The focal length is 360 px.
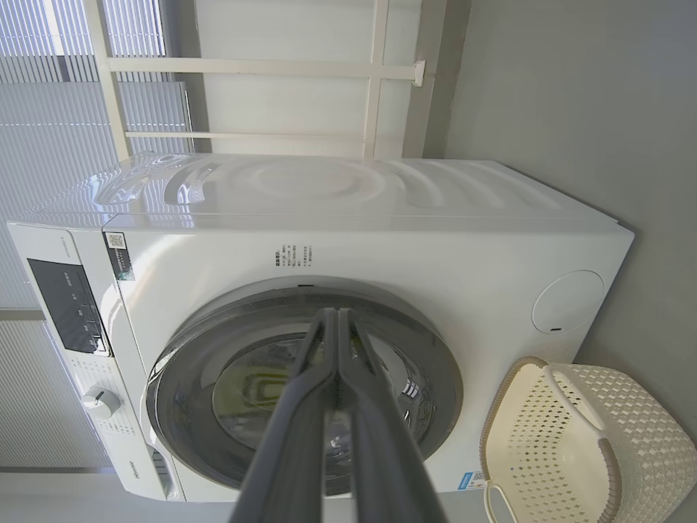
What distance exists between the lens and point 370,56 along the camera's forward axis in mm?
1021

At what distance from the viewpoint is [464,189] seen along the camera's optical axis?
548 mm

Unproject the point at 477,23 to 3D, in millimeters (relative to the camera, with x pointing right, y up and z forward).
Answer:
(316, 583, 872)

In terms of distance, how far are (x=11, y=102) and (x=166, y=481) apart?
3.839 feet

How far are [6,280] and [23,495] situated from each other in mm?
1333

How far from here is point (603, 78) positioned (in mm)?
515

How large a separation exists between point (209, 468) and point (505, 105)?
2.910 feet

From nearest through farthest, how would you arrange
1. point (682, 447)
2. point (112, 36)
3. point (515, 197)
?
point (682, 447)
point (515, 197)
point (112, 36)

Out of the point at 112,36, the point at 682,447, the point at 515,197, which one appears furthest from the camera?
the point at 112,36

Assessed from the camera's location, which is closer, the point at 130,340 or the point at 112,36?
the point at 130,340

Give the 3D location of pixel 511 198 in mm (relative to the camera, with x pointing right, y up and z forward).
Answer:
(233, 90, 521)

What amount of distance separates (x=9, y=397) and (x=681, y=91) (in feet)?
7.82

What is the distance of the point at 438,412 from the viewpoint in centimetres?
53.8

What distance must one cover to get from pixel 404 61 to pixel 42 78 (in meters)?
1.07

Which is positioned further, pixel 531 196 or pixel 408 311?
pixel 531 196

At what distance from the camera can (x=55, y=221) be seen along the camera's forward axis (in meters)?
0.39

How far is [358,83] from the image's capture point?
102.6 centimetres

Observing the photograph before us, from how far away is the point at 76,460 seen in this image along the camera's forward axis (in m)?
1.76

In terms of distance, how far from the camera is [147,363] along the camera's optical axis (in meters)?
0.48

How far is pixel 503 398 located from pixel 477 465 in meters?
0.21

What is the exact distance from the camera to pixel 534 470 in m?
0.60

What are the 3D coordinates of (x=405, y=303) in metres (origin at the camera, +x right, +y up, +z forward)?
(0.070, -0.051, 0.444)
